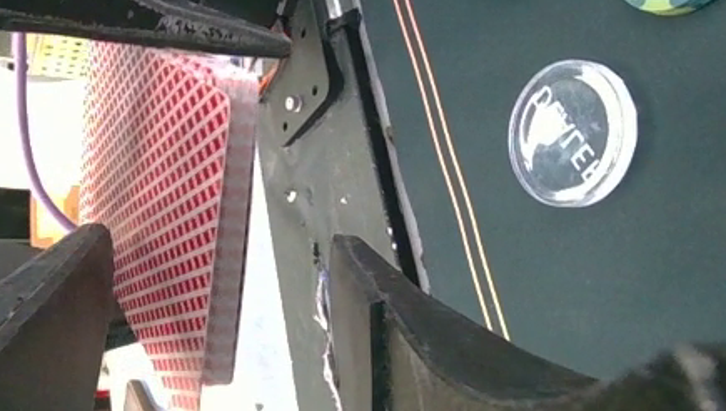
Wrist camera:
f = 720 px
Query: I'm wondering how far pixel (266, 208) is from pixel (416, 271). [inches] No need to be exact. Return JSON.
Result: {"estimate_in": 6}
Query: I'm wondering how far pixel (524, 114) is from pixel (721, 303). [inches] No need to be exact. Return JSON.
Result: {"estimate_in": 4}
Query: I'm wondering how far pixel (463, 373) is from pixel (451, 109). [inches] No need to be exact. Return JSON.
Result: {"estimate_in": 10}
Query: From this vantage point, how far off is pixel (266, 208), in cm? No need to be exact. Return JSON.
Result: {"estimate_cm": 47}
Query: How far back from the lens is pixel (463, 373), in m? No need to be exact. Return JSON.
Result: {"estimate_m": 0.08}
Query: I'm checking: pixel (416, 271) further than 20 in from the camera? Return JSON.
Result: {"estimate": false}
